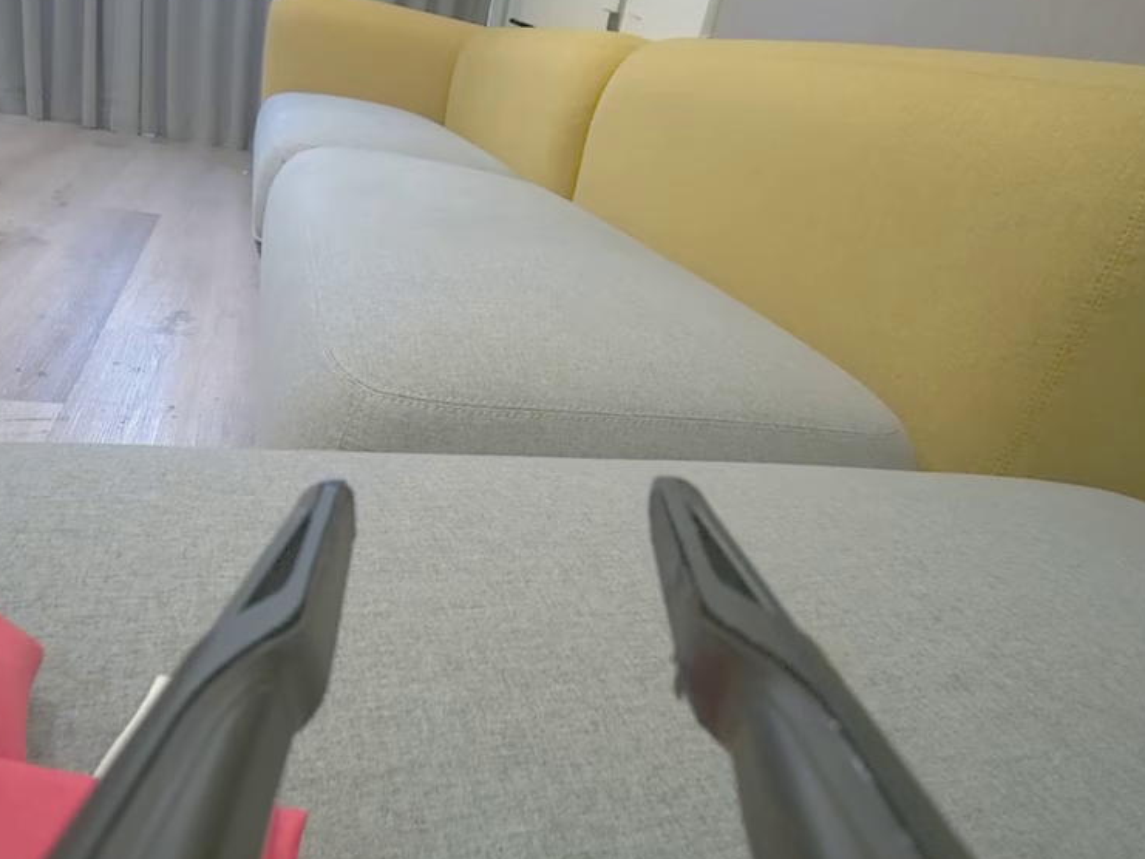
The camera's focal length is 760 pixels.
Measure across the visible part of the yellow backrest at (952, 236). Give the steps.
Physical size ≈ 41.8 cm
Opposite edges: (919, 451), (980, 54)
Apparent size = sqrt((980 - 919)^2 + (451 - 54)^2) = 402 px
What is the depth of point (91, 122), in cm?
301.0
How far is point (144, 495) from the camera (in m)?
0.289
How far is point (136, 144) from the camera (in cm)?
285.5
